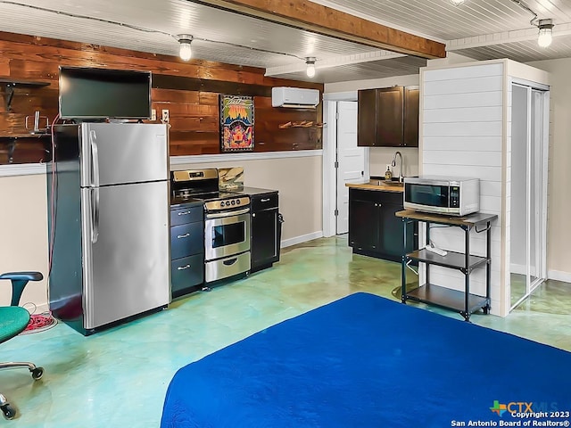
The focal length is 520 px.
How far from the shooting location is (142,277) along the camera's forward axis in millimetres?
4535

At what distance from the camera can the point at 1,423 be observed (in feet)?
9.69

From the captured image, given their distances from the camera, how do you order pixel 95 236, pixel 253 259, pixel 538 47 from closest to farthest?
pixel 95 236 < pixel 538 47 < pixel 253 259

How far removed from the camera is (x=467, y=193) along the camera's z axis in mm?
4352

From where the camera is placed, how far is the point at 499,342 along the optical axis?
7.52 ft

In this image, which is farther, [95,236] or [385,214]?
[385,214]

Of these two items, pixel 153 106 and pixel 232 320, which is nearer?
pixel 232 320

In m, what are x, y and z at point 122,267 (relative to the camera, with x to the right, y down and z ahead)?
(-1.37, 0.45, 4.38)

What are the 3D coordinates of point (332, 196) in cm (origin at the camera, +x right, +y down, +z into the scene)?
(72, -27, 805)

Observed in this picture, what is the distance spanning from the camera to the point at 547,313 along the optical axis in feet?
15.2

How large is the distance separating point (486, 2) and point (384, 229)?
3402 millimetres

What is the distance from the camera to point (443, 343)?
230 centimetres

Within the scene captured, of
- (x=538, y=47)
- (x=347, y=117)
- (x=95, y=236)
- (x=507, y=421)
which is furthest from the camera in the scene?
(x=347, y=117)

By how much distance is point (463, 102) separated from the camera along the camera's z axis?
4547 mm

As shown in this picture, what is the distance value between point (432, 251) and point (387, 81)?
3058 mm

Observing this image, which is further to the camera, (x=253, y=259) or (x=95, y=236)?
(x=253, y=259)

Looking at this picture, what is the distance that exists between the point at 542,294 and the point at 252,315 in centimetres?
289

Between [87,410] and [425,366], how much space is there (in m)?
2.08

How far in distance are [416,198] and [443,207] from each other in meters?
0.31

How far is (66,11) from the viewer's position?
3670 millimetres

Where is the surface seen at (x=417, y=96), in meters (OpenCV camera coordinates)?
(1.60, -1.42, 6.30)

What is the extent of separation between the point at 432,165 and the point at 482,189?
530 mm

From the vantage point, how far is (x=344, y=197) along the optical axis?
8266mm
